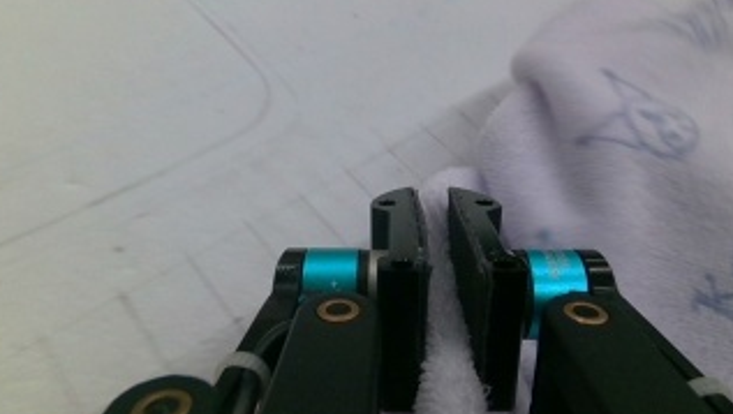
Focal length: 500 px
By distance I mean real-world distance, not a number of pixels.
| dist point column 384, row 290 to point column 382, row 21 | 7 inches |
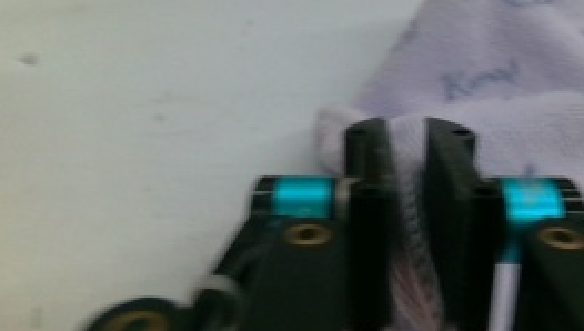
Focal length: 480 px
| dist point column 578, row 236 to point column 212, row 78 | 6 inches |
